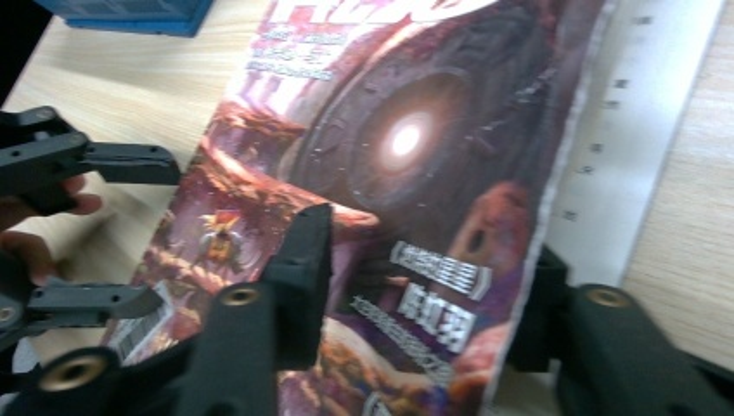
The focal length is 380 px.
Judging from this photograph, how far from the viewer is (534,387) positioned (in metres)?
0.089

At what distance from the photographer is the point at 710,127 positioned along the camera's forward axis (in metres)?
0.095

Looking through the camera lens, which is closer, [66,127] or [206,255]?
[206,255]

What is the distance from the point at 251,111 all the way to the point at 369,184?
82 mm

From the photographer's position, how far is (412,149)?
0.124 meters

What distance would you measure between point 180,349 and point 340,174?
8.5cm

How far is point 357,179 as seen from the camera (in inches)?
5.23

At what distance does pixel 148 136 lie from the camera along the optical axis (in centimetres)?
23.7

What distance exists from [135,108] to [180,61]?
0.048 m

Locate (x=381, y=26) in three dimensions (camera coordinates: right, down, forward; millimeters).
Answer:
(6, -73, 152)

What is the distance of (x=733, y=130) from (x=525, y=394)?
8.4 cm

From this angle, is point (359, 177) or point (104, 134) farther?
point (104, 134)

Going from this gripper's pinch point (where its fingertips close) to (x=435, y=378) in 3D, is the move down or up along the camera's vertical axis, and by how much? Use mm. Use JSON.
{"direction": "down", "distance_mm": 37}

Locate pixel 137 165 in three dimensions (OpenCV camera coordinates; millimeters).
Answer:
(-109, -20, 179)

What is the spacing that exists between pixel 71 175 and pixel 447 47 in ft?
0.589

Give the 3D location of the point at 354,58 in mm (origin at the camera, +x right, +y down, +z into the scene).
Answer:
(-5, -61, 154)

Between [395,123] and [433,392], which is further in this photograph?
[395,123]

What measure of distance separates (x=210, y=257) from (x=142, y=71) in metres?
0.184

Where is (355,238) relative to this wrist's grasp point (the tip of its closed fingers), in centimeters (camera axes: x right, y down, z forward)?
(-1.2, 0.3, 0.4)

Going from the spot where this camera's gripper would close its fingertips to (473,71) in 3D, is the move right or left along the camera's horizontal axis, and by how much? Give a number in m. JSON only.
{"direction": "right", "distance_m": 0.026}

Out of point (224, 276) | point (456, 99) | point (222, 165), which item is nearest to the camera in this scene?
point (456, 99)

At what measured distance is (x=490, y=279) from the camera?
0.095 meters

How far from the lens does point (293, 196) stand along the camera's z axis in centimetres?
14.7

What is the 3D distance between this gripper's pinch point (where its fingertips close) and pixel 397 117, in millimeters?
43

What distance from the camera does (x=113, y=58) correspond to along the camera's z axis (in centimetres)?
30.3

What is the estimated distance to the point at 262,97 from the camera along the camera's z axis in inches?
6.99

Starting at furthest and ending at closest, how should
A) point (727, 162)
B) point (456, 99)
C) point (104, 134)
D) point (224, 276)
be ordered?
1. point (104, 134)
2. point (224, 276)
3. point (456, 99)
4. point (727, 162)
